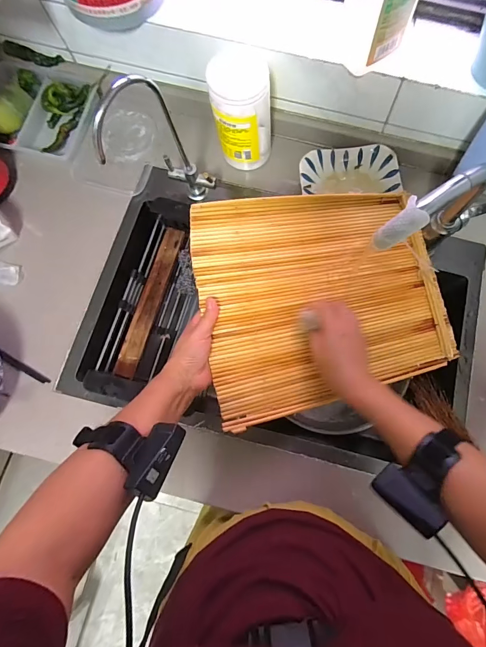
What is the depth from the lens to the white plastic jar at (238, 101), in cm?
60.1
